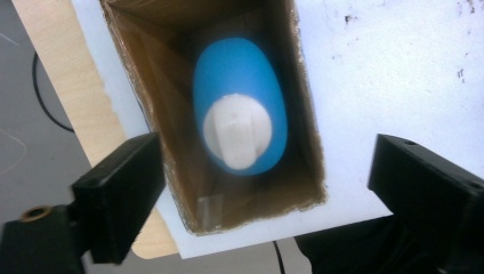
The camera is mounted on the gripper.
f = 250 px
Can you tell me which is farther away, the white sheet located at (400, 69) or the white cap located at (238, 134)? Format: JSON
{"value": "white sheet"}
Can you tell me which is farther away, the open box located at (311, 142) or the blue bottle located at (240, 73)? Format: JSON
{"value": "open box"}
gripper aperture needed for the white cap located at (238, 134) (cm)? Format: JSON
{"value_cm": 3.2}
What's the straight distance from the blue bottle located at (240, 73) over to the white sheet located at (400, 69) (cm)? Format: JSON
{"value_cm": 24.2}
